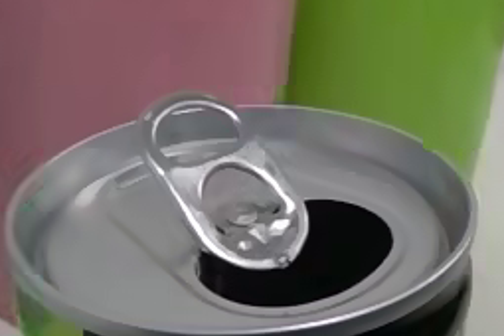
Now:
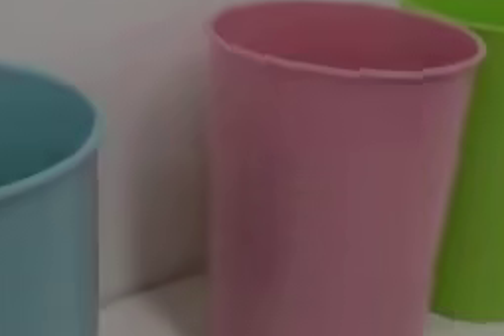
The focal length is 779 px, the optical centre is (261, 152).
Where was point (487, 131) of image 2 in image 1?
out of view
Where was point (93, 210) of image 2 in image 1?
out of view
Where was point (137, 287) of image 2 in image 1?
out of view
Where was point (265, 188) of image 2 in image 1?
out of view
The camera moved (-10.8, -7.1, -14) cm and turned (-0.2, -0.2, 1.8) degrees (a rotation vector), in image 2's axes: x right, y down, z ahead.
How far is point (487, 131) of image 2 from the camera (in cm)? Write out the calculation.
Same point in image 1: out of view, so can't triangulate
Depth by eye ≈ 51.5 cm
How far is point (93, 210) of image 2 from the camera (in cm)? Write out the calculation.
Same point in image 1: out of view, so can't triangulate
Depth by eye ≈ 30.8 cm
